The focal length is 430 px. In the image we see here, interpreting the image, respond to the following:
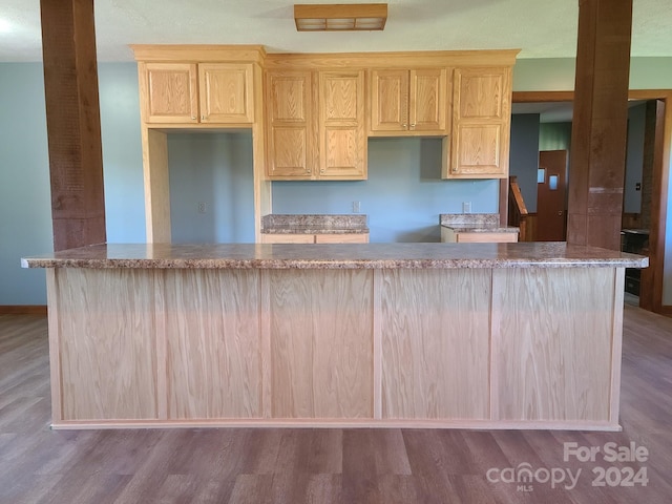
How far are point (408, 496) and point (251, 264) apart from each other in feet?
3.63

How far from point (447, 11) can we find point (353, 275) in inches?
84.2

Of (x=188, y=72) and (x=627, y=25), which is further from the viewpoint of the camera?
(x=188, y=72)

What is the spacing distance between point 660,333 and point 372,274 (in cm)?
308

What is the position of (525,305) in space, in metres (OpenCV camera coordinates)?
(0.90, 0.25, 2.04)

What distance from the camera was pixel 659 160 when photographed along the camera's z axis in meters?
4.23

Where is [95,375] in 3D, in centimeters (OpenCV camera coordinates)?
(-119, 61, 210)

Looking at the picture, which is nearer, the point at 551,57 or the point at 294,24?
the point at 294,24

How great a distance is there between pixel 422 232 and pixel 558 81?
1.89 metres

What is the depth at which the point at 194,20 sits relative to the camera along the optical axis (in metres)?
3.10

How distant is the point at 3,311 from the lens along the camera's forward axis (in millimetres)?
4312

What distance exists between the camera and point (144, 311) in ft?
6.81

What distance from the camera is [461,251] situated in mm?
2041

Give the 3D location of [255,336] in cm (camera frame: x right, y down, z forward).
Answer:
(-39, 41, 209)

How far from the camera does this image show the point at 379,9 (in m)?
2.85

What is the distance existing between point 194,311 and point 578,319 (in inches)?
72.5

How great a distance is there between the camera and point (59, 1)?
217cm

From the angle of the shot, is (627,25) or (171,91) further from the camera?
(171,91)

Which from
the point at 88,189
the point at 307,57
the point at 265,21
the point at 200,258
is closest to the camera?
the point at 200,258

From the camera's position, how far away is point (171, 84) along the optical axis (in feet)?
12.0

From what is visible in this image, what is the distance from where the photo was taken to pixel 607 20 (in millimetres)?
2107

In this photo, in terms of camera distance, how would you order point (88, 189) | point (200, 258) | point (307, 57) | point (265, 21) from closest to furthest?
1. point (200, 258)
2. point (88, 189)
3. point (265, 21)
4. point (307, 57)

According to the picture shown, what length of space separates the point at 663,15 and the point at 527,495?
3429 millimetres
